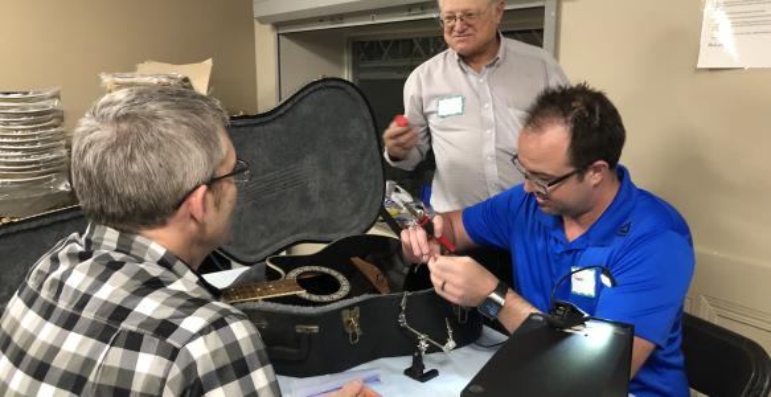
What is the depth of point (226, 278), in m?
1.568
